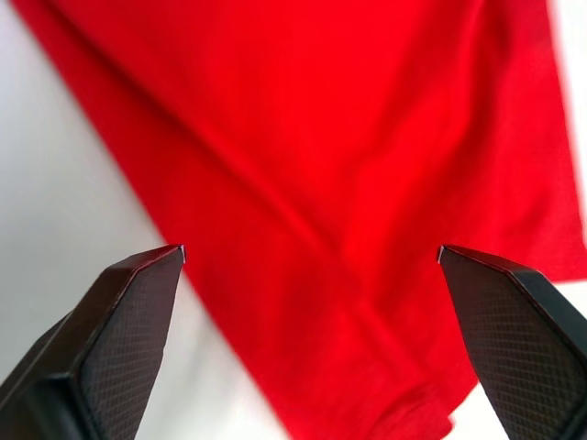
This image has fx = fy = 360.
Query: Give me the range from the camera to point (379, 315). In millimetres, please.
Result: Maybe 144 mm.
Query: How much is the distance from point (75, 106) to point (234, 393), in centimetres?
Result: It's about 10.7 cm.
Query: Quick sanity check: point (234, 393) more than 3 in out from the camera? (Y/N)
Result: Y
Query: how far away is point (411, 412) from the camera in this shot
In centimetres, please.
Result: Close to 14.7 cm.
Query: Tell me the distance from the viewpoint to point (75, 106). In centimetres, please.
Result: Point (75, 106) sits about 10.9 cm away.
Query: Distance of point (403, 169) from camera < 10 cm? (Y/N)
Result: N
